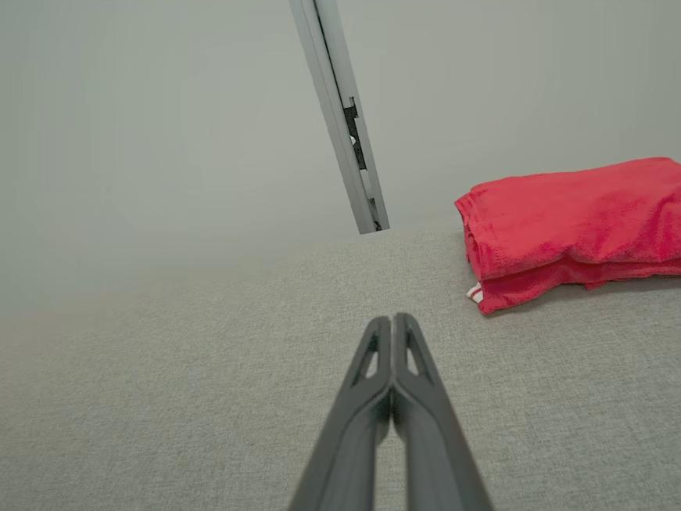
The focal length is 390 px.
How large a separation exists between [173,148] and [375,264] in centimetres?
55.0

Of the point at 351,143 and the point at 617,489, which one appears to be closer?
the point at 617,489

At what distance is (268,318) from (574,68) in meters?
0.64

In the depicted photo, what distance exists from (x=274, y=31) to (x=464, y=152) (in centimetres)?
38.6

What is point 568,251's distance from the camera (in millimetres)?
245

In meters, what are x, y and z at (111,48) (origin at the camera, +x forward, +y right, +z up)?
(0.687, -0.386, 0.350)

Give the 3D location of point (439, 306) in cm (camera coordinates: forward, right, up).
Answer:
(29.6, 7.8, -4.0)

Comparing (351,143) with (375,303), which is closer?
(375,303)

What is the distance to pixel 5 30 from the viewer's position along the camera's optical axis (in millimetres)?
681

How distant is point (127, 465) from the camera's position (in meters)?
0.26

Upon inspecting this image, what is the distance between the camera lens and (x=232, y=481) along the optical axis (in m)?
0.23

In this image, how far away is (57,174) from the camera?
802 millimetres

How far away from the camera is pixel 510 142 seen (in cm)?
67.6

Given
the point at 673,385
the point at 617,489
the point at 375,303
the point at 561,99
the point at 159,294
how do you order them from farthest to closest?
the point at 561,99, the point at 159,294, the point at 375,303, the point at 673,385, the point at 617,489

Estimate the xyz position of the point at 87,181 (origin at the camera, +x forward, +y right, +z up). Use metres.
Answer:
(0.804, -0.494, 0.145)

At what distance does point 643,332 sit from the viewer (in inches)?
8.52

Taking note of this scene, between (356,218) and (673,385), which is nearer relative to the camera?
(673,385)

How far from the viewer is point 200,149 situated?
754 mm

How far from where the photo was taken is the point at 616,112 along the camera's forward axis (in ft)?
2.04

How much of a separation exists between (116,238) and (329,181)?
47.3 cm

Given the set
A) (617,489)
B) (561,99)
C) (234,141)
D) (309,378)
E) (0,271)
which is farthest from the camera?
(0,271)

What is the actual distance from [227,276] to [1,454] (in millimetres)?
246

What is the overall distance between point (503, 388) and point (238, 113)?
0.66 m
